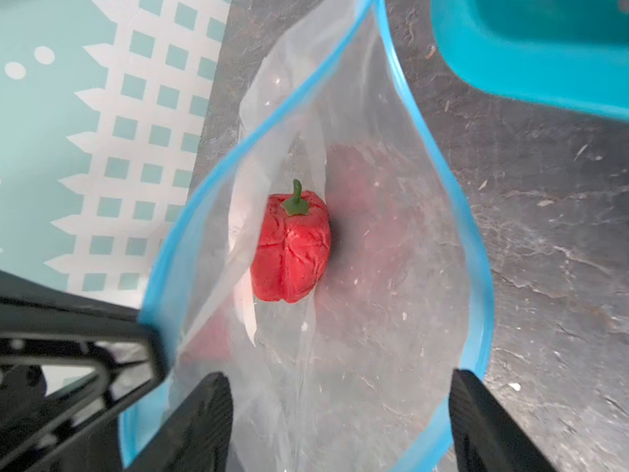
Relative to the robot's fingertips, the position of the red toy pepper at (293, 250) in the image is higher.
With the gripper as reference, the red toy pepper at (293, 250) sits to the left.
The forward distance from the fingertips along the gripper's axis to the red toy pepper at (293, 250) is 5.8 in.
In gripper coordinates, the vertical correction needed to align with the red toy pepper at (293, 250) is 2.4 in down.
